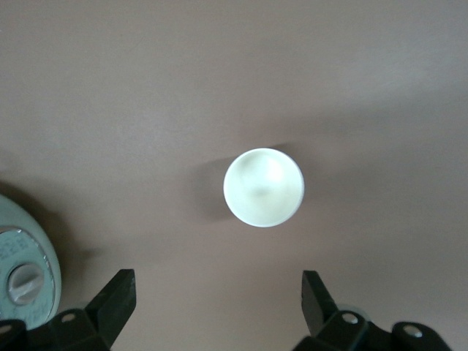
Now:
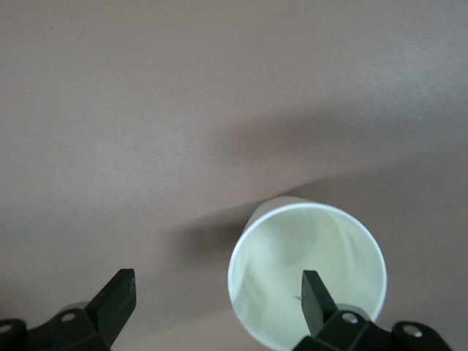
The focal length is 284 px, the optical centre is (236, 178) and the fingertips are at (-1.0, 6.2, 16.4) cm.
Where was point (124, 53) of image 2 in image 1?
[168, 56]
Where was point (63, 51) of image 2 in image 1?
[127, 51]
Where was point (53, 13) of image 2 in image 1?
[122, 26]
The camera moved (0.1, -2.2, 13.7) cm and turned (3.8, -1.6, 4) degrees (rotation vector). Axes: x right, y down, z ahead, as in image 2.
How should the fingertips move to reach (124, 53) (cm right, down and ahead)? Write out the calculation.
Same point in image 1: (168, 56)
Lens distortion: small
Without the rotation = (168, 56) rotated by (-3.8, 1.6, -4) degrees = (170, 83)
Disparity in x = 170 − 124 = 46 px
Pixels from centre = 170 − 236 = -66 px
Depth = (focal length × move right − pixels from centre × move ahead) / disparity = (284 × 0.1 − (-66) × 13.7) / 46 = (28.4 − (-904.2)) / 46 = 932.6 / 46 = 20.3 cm
Right of the camera = (x − centre x) × depth / focal length = (124 − 236) × 20.3 / 284 = -8.0 cm
Down from the camera = (y − centre y) × depth / focal length = (53 − 178) × 20.3 / 284 = -8.9 cm
Offset = (right, down, depth) − fingertips = (-8.0, -8.9, 20.3) − (-1.0, 6.2, 16.4) = (-7.0, -15.1, 3.9) cm
Between the fingers? no
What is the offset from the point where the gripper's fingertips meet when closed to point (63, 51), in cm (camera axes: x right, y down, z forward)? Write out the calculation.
Same point in image 1: (127, 51)
Lens distortion: small
Without the rotation = (127, 51) rotated by (-3.8, 1.6, -4) degrees = (131, 81)
Disparity in x = 131 − 63 = 68 px
Pixels from centre = 131 − 236 = -105 px
Depth = (focal length × move right − pixels from centre × move ahead) / disparity = (284 × 0.1 − (-105) × 13.7) / 68 = (28.4 − (-1438.5)) / 68 = 1466.9 / 68 = 21.6 cm
Right of the camera ≈ -13.3 cm
Down from the camera ≈ -9.8 cm
Offset = (right, down, depth) − fingertips = (-13.3, -9.8, 21.6) − (-1.0, 6.2, 16.4) = (-12.3, -16.0, 5.2) cm
Between the fingers? no
